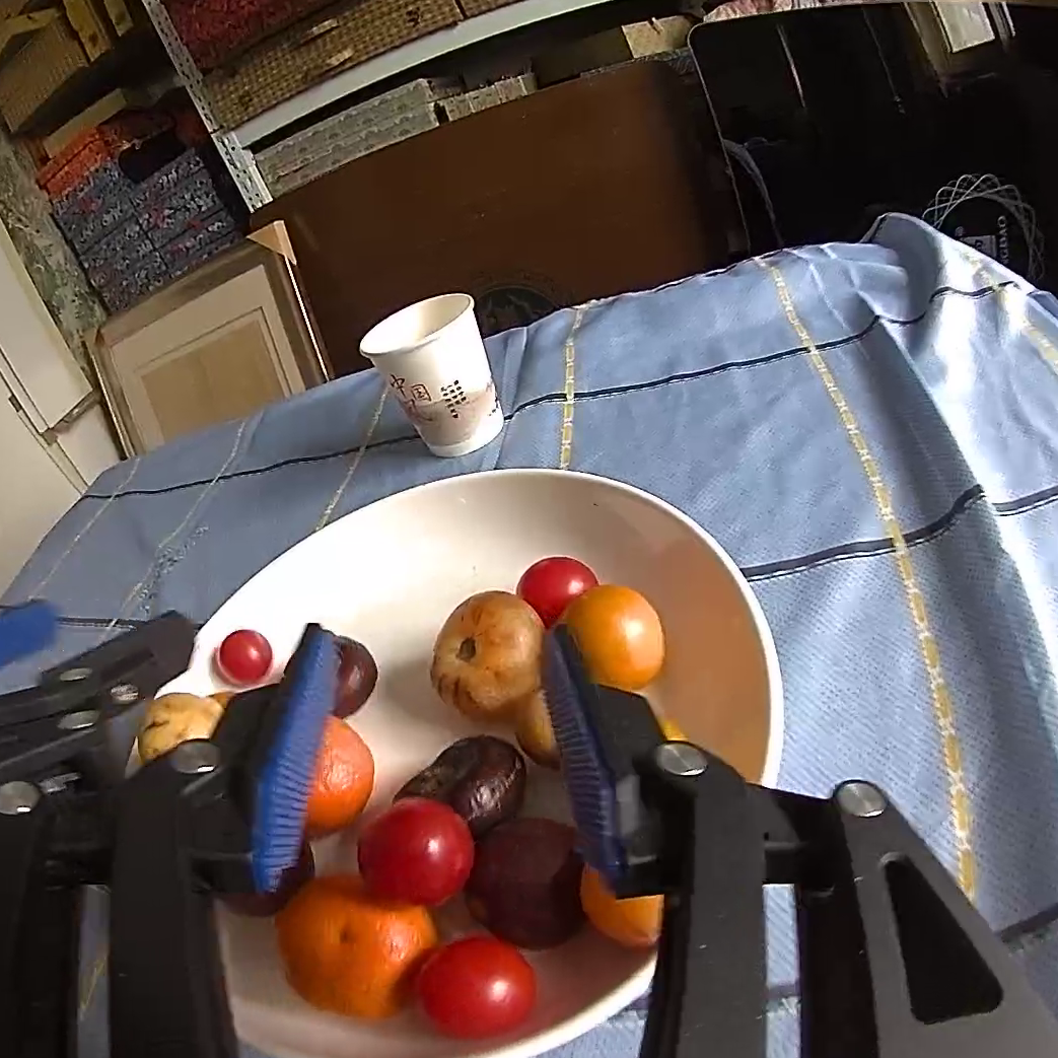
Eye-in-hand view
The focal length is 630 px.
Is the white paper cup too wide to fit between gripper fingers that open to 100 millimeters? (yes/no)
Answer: No.
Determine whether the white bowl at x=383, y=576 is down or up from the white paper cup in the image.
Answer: down
